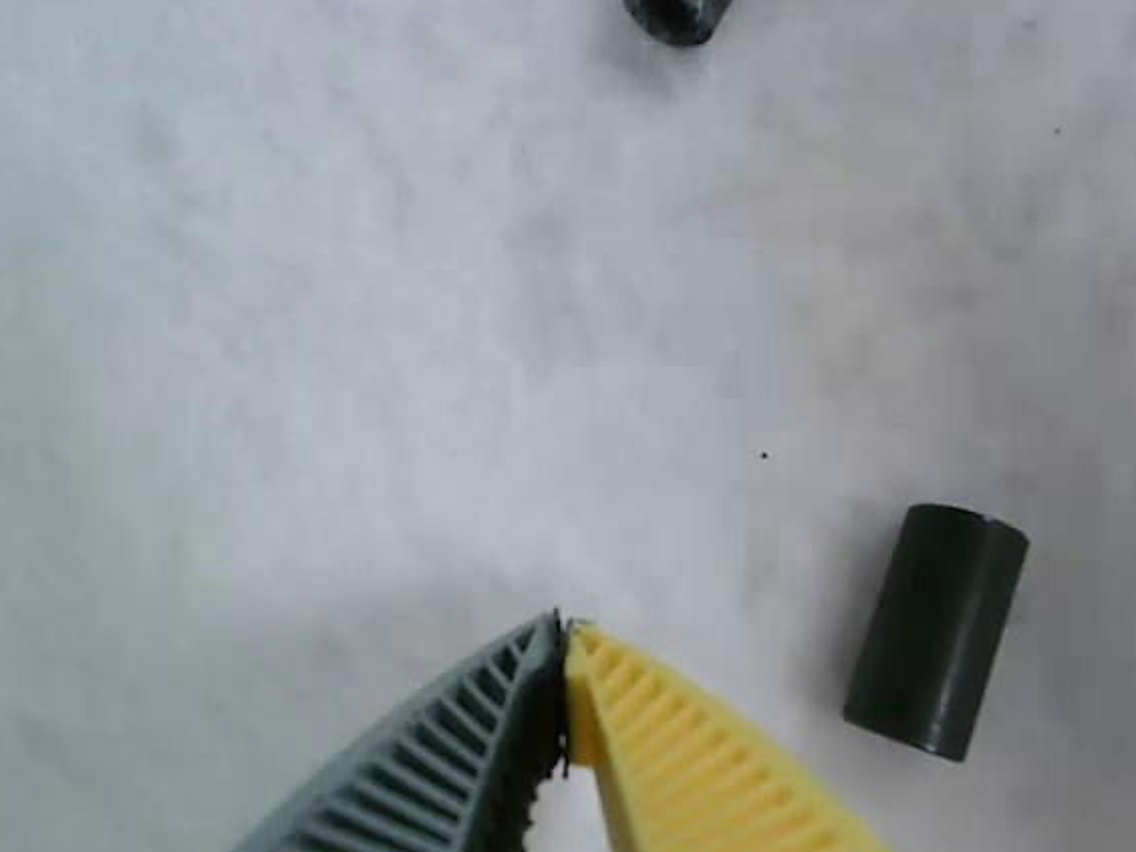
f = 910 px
- Whats the length of the sleeve near (937, 631)
- 3.4 centimetres
